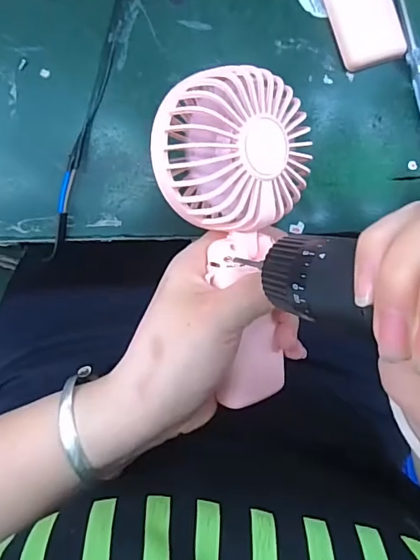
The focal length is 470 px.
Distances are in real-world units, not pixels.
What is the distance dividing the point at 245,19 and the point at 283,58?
0.04 metres

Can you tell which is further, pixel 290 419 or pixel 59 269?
pixel 59 269

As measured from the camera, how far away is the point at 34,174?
0.29 metres

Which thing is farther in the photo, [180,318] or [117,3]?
[117,3]

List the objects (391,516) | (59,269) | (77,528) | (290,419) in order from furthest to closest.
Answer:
(59,269) > (290,419) > (391,516) > (77,528)

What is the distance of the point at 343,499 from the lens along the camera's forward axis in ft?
0.84

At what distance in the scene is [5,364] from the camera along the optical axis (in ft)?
1.50

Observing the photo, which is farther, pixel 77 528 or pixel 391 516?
pixel 391 516

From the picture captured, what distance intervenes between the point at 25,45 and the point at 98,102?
56 mm

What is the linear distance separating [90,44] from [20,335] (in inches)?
11.43

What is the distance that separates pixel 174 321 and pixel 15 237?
126 millimetres

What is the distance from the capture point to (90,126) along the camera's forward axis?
0.967 ft

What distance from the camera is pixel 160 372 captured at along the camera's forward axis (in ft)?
0.78

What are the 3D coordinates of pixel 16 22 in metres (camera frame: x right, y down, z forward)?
(-0.121, -0.161, 0.286)

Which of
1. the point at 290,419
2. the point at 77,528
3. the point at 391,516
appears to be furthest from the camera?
the point at 290,419

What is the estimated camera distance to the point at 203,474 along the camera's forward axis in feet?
0.85

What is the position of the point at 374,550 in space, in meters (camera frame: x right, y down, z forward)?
(0.077, 0.125, 0.232)

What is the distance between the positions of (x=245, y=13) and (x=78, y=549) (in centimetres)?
30.9

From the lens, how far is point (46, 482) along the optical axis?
25.5 cm

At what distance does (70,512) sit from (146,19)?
0.28 m

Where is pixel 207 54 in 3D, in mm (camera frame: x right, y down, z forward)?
(-2, -148, 296)

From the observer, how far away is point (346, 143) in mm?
309

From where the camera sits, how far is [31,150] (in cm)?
29.2
